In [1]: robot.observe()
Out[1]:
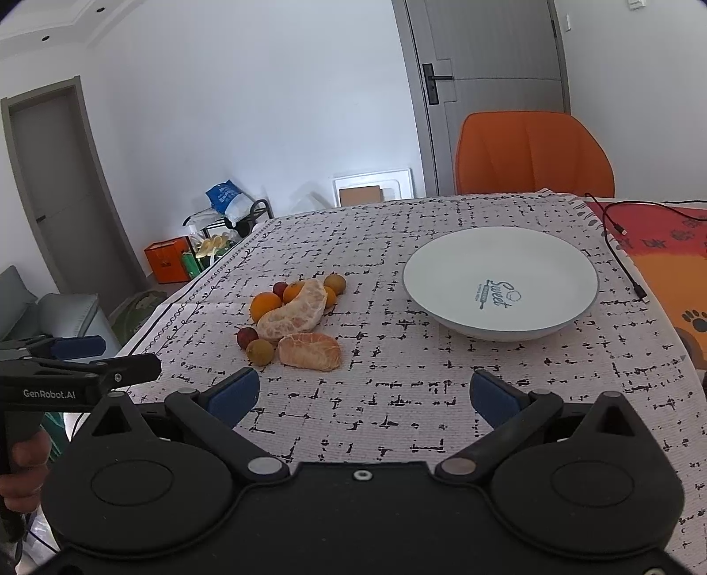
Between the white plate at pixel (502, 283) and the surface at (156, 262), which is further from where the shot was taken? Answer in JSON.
{"value": "surface at (156, 262)"}
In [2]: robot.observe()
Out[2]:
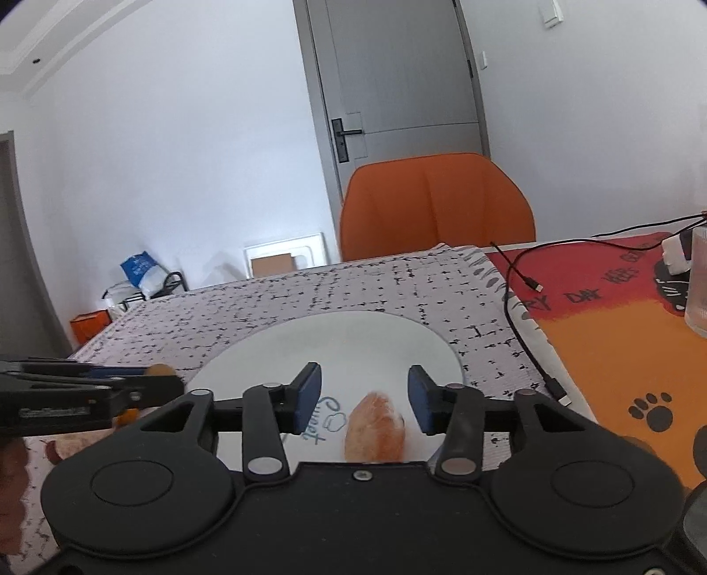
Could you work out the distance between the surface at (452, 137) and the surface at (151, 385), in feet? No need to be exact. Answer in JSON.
{"value_ft": 6}
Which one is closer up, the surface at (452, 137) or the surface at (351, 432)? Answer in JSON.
{"value": "surface at (351, 432)"}
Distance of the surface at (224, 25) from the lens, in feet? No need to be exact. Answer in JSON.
{"value_ft": 4}
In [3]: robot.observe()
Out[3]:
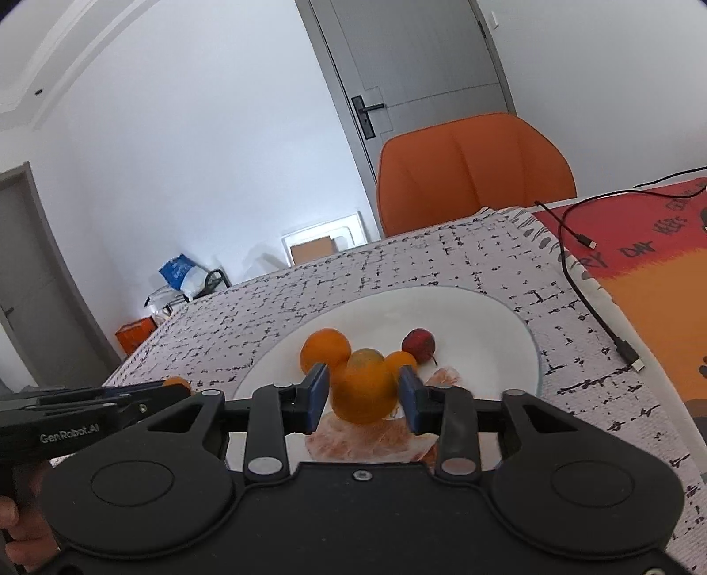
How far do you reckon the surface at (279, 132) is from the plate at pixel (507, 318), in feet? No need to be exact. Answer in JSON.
{"value_ft": 6}
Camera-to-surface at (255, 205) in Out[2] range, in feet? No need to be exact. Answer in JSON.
{"value_ft": 6}
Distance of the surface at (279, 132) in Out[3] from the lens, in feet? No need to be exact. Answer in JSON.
{"value_ft": 5}
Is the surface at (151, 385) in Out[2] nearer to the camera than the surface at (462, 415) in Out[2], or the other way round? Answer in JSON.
{"value": "surface at (462, 415) in Out[2]"}
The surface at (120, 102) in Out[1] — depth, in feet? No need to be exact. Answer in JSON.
{"value_ft": 6}
